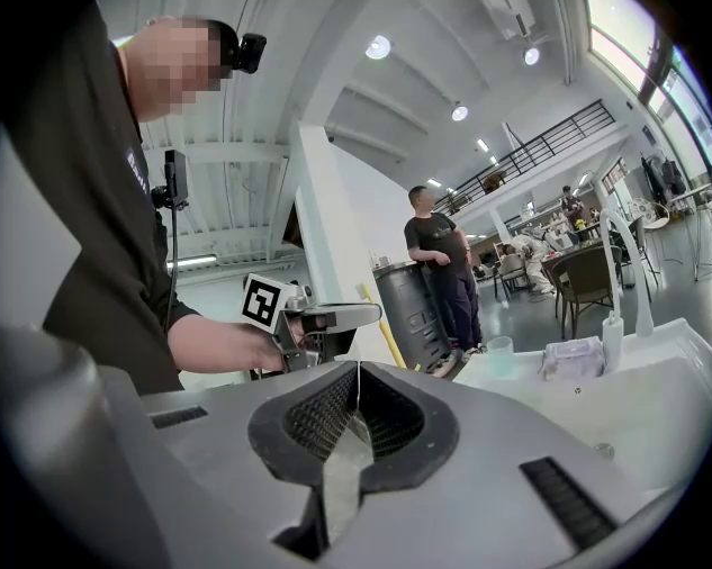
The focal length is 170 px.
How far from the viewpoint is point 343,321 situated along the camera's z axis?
216 millimetres

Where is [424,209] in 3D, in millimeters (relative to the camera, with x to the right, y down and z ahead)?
(597, -650, 1342)

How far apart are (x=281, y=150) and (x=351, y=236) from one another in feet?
4.591

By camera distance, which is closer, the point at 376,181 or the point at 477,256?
the point at 376,181

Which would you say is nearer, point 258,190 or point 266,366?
point 266,366

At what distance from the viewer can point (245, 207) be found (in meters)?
2.148

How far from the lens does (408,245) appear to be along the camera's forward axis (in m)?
1.412

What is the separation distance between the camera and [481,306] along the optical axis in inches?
114.25

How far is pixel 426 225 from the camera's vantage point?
1351 millimetres

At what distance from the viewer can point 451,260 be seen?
1.233 metres

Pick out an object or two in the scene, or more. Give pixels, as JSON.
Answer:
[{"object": "toothbrush", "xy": [386, 331]}]

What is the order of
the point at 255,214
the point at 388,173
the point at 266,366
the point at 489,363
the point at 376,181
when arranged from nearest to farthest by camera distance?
1. the point at 266,366
2. the point at 489,363
3. the point at 255,214
4. the point at 376,181
5. the point at 388,173

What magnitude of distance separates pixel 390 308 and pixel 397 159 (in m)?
6.668

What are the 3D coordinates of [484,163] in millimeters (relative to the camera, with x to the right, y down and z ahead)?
(5774, -5432, 5523)

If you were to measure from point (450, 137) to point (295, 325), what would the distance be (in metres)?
7.793

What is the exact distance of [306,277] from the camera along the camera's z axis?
14.409 feet

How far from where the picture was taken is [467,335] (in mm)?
1195

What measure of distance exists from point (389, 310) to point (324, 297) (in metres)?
0.753
